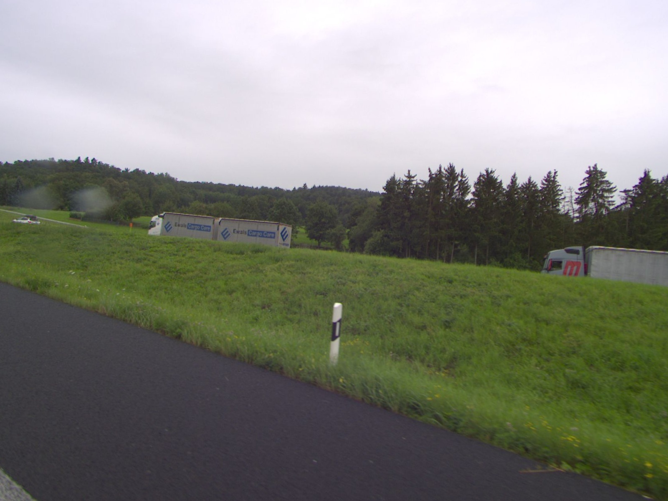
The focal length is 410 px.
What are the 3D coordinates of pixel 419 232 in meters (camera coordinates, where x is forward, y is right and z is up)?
(61.79, 12.82, 2.55)

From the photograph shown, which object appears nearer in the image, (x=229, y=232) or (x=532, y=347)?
(x=532, y=347)

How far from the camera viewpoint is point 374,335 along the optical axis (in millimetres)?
8673

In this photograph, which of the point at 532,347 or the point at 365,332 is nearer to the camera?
the point at 532,347

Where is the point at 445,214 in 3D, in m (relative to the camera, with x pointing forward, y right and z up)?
(62.54, 16.98, 5.29)

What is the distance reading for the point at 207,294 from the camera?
11.9m

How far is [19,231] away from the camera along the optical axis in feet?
71.5

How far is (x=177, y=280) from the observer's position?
44.2 feet

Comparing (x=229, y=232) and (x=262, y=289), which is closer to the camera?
(x=262, y=289)

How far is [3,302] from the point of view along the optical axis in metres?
7.43

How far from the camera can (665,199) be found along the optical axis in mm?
64168

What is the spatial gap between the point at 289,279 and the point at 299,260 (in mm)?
2517

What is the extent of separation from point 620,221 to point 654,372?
7432cm

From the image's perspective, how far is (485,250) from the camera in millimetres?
67660

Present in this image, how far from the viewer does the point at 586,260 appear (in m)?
28.0

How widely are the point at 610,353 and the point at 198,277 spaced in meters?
11.2

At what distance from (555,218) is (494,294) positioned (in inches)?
2729

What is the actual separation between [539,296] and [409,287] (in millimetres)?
3296

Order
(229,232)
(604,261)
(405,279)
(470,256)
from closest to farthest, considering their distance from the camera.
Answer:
(405,279)
(604,261)
(229,232)
(470,256)

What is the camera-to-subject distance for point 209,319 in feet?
27.0

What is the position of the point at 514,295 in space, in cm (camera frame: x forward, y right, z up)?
(1056, 467, -112)

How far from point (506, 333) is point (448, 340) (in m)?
1.22

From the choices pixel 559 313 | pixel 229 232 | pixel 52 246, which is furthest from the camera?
pixel 229 232
